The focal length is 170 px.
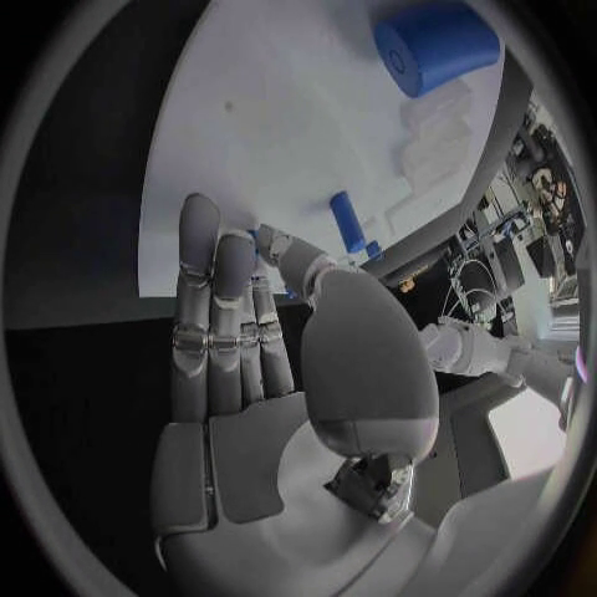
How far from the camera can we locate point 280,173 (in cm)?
9.9

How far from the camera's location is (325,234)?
7.46 inches

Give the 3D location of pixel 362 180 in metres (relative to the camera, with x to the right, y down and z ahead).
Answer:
(0.061, -0.083, 0.127)

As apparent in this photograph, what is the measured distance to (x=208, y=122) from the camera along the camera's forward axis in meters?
0.06

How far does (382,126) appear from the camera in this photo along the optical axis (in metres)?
0.08

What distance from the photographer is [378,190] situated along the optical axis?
144mm

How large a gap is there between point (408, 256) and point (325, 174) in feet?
1.80

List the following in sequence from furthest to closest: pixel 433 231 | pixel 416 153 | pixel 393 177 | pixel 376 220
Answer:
pixel 433 231 > pixel 376 220 > pixel 393 177 > pixel 416 153

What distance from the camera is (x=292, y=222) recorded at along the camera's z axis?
148mm

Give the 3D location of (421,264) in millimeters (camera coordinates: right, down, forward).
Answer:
(1033, -219, 1116)

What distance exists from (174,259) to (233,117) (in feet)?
0.36

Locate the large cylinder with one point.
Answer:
[437,47]

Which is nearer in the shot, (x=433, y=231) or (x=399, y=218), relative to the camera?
(x=399, y=218)

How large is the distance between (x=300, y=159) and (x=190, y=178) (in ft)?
0.22

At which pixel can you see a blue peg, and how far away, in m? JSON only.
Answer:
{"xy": [348, 223], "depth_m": 0.115}

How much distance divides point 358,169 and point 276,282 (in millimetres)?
183

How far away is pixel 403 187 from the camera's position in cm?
14.7

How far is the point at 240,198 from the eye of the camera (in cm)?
10.4

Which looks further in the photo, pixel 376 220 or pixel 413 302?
pixel 413 302
